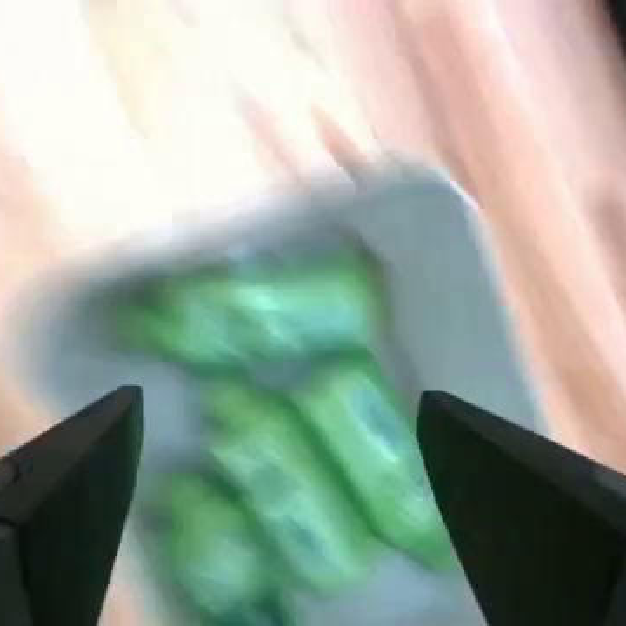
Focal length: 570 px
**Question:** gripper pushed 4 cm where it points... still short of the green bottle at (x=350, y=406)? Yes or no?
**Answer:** yes

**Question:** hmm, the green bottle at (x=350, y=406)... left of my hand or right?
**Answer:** right

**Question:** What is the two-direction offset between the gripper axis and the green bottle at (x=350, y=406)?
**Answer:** right 3.5 cm, down 5.1 cm

